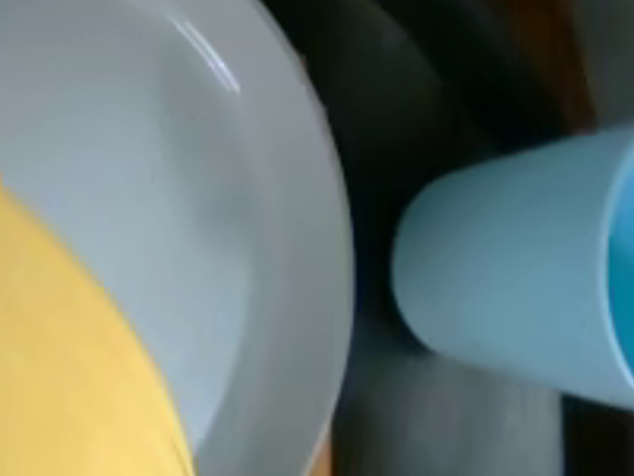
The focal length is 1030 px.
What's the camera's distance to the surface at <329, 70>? approximately 30.1 cm
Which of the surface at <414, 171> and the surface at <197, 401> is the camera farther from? the surface at <414, 171>
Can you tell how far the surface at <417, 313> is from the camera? approximately 30.7 cm
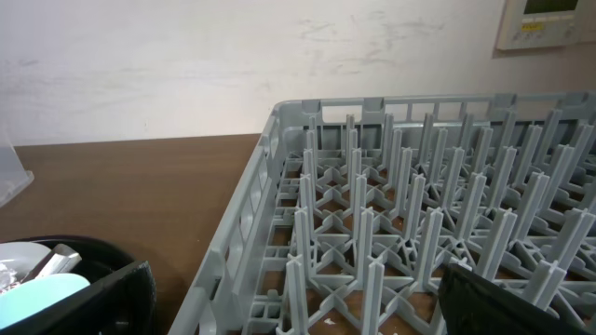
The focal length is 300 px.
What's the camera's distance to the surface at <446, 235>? approximately 31.7 cm
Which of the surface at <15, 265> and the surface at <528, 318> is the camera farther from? the surface at <15, 265>
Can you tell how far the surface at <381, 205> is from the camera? approximately 39.1 cm
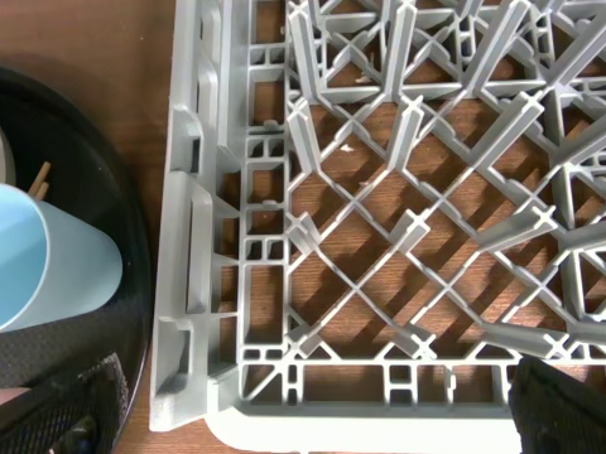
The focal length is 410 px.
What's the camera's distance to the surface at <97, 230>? approximately 27.0 cm
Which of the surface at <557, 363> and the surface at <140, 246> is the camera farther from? the surface at <140, 246>
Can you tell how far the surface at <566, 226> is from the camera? approximately 24.2 cm
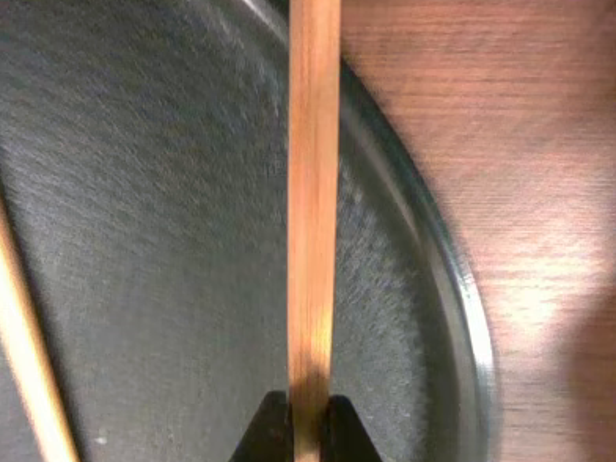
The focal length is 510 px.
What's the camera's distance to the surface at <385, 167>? approximately 12.6 cm
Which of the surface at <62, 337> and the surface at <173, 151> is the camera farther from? the surface at <62, 337>
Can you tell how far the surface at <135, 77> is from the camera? approximately 12.2 cm
